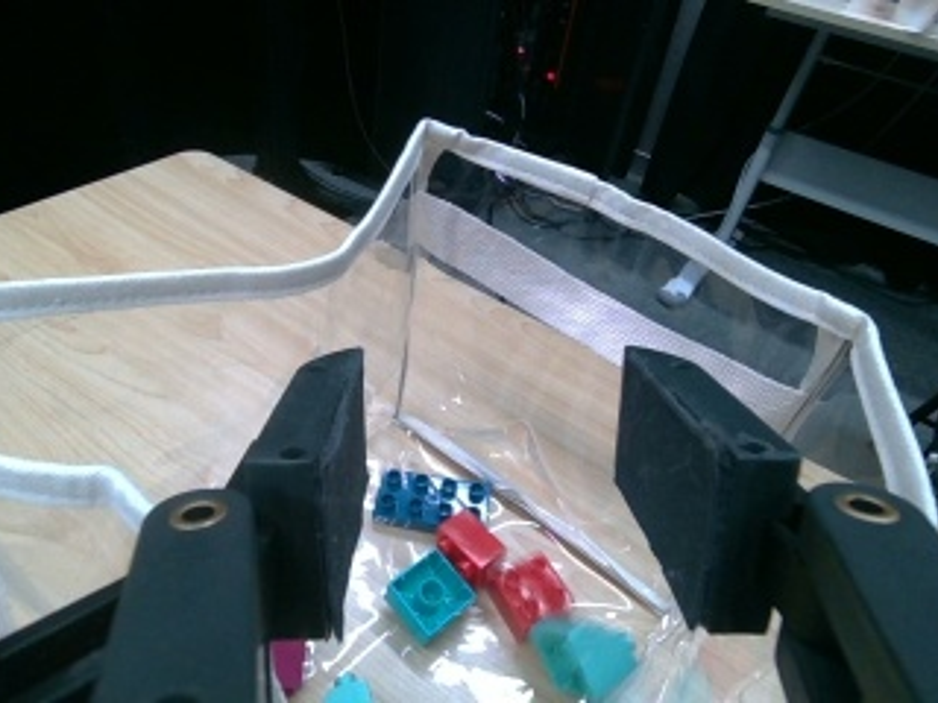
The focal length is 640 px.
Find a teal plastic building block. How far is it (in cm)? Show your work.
Location: (432, 596)
Edges: (403, 617), (457, 572)
Size in pixels = sqrt((457 - 403)**2 + (617 - 572)**2) = 70 px
Real size ~ 3.4 cm
Distance from the camera = focal length * real size / size in pixels = 640 * 3.4 / 70 = 31.1 cm
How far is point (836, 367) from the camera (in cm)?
20.7
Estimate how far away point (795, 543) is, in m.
0.068
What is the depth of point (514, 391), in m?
0.452
